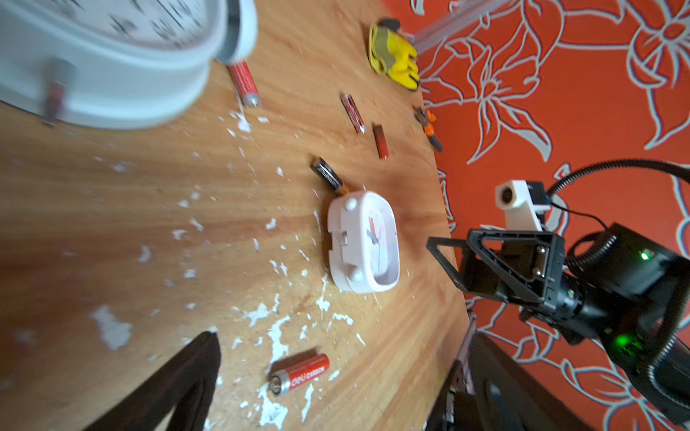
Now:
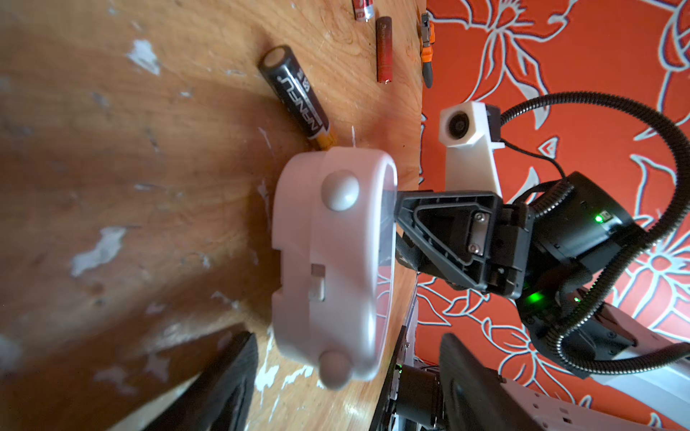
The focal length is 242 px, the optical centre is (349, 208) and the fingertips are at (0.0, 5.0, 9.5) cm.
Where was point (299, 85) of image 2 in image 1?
[326, 170]
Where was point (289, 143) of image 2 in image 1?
[327, 195]
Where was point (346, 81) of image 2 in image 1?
[355, 163]
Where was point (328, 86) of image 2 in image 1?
[344, 168]
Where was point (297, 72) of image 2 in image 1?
[325, 165]
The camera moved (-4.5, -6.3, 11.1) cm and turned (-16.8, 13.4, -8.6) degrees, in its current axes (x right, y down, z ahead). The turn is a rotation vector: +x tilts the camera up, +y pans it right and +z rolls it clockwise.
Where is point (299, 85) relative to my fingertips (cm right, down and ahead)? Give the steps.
Same point in image 1: (326, 170)
Lens distortion: small
With the camera's turn undone = (326, 170) rotated by (16.8, -13.4, 8.6) degrees = (274, 79)
Shift in x = 274 - 299 = -25 px
Pixels from centre = 274 - 349 = -75 px
Depth = (focal length * move right - pixels from centre * move ahead) / shift = (242 * (-4.5) - (-75) * 11.1) / (-25) = (-1089 - (-832.5)) / (-25) = -256.5 / (-25) = 10.3 cm
Right of the camera: about -2.1 cm
Down from the camera: about -4.9 cm
Offset = (right, down, depth) - fingertips = (-2.1, -4.9, 10.3) - (0.0, 5.0, 9.5) = (-2.1, -9.9, 0.8) cm
Would closing now pinch that exact spot? no
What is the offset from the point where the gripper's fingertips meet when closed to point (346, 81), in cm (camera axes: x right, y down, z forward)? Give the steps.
Same point in image 1: (355, 163)
Lens distortion: small
With the camera's turn undone = (355, 163) rotated by (16.8, -13.4, 8.6) degrees = (308, 78)
Shift in x = 308 - 346 = -38 px
Pixels from centre = 308 - 349 = -41 px
Depth = (focal length * move right - pixels from centre * move ahead) / shift = (242 * (-4.5) - (-41) * 11.1) / (-38) = (-1089 - (-455.1)) / (-38) = -633.9 / (-38) = 16.7 cm
Right of the camera: about -0.2 cm
Down from the camera: about -8.2 cm
Offset = (right, down, depth) - fingertips = (-0.2, -8.2, 16.7) - (0.0, 5.0, 9.5) = (-0.2, -13.2, 7.2) cm
Would closing now pinch that exact spot? no
